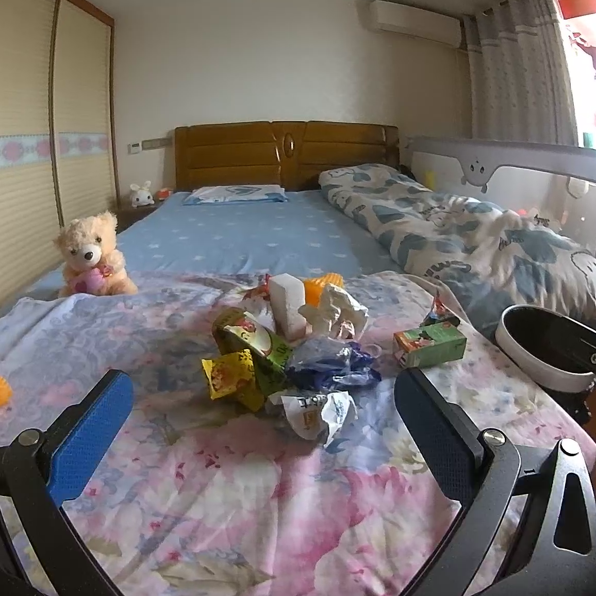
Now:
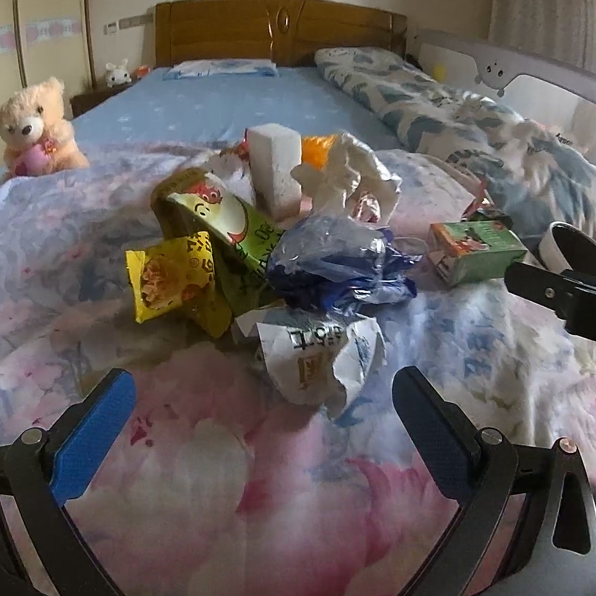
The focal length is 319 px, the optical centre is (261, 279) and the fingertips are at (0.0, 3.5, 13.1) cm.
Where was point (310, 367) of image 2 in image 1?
[310, 417]
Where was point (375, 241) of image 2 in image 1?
[344, 349]
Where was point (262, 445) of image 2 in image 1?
[284, 464]
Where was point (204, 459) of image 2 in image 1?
[251, 473]
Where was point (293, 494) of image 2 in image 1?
[304, 488]
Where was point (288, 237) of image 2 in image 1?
[296, 351]
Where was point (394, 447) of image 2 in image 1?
[364, 463]
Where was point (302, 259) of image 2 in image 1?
[304, 362]
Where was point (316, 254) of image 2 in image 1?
[312, 359]
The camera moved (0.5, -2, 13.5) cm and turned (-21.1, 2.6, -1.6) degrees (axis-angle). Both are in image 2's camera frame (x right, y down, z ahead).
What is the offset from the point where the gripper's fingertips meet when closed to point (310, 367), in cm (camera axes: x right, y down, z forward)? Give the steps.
Same point in image 1: (310, 417)
Lens distortion: too large to triangulate
Depth by eye ≈ 13.8 cm
Right of the camera = (x - centre x) · depth / focal length = (310 - 261) · 13.8 / 319 = 2.1 cm
Down from the camera = (y - centre y) · depth / focal length = (367 - 279) · 13.8 / 319 = 3.8 cm
From the fingertips = (right, down, depth) - fingertips = (2.1, 3.8, 13.8) - (0.0, 3.5, 13.1) = (2.1, 0.3, 0.7) cm
If I closed now, would that point be between the fingertips? maybe
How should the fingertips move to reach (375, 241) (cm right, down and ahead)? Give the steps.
Same point in image 1: (344, 349)
Lens distortion: small
Without the rotation = (344, 349) rotated by (21.1, -2.6, 1.6) degrees = (327, 232)
Shift in x = 327 - 375 = -48 px
Pixels from centre = 327 - 261 = 66 px
Depth = (focal length · move right - pixels from centre · move ahead) / shift = (319 · 0.5 - 66 · 13.5) / (-48) = (159.5 - 891) / (-48) = -731.5 / (-48) = 15.2 cm
Right of the camera ≈ 5.7 cm
Down from the camera ≈ -1.9 cm
From the fingertips = (right, down, depth) - fingertips = (5.7, -1.9, 15.2) - (0.0, 3.5, 13.1) = (5.7, -5.4, 2.1) cm
If I closed now, would that point be between the fingertips? no
